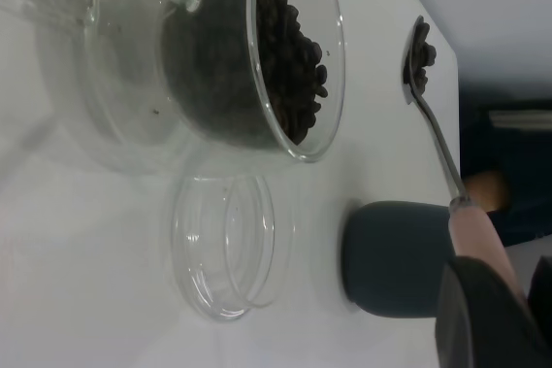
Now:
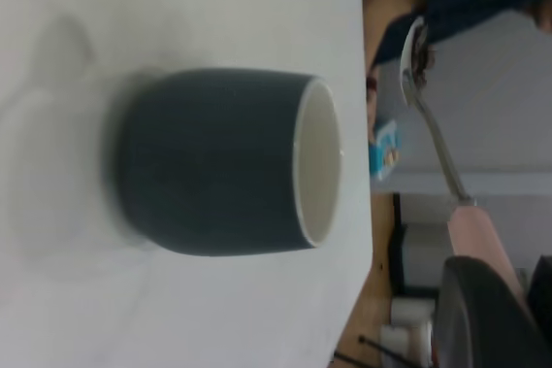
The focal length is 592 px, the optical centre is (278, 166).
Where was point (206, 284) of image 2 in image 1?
[372, 366]
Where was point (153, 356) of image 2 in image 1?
out of view
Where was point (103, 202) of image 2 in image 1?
[338, 278]
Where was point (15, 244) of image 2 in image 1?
[309, 281]
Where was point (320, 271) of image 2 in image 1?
out of view
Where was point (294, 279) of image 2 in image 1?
out of view
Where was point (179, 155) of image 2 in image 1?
[392, 251]
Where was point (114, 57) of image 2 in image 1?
[349, 197]
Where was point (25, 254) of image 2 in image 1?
[311, 290]
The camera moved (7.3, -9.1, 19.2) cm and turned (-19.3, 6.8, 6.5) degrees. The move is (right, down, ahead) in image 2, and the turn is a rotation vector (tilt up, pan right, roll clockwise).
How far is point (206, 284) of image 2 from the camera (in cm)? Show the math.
Match in image 1: (372, 366)
Lens distortion: small
With the camera's turn undone = (372, 366) rotated by (19.3, -6.8, -6.5) degrees = (307, 151)
Disparity in y = 151 - 284 = -133 px
Pixels from centre = 151 - 166 = -15 px
Depth = (focal length * move down - pixels from centre * move ahead) / disparity = (592 * (-9.1) - (-15) * 19.2) / (-133) = (-5387.2 - (-288)) / (-133) = -5099.2 / (-133) = 38.3 cm
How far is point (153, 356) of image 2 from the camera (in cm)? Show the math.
Match in image 1: out of view, so can't triangulate
Depth ≈ 32.0 cm
